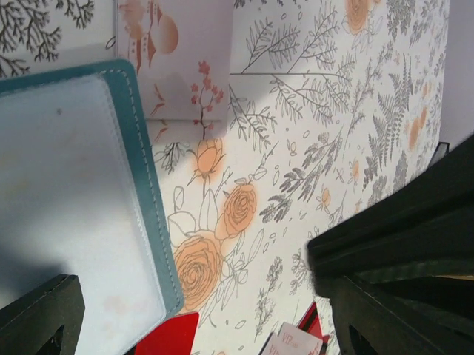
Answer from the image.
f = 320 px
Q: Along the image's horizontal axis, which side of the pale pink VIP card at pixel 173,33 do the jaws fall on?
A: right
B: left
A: A: right
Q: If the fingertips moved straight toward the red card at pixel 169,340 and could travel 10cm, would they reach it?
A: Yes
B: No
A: A: Yes
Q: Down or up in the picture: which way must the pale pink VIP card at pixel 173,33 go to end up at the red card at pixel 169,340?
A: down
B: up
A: A: down
